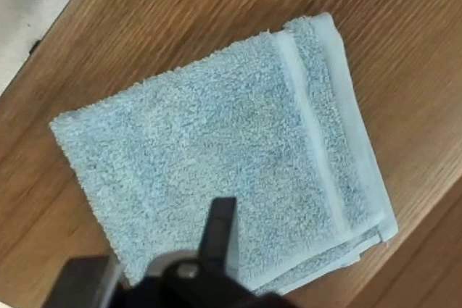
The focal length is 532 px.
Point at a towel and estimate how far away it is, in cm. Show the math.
Position in the image: (237, 142)
Opposite edges: (104, 232), (364, 124)
Apparent size = √((364 − 104)² + (232 − 124)²) = 282 px
True size ≈ 17.3 cm
Distance = focal length × true size / apparent size = 532 × 17.3 / 282 = 32.6 cm
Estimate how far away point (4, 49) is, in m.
0.92
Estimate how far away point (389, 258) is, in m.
0.40
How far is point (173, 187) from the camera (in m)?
0.32
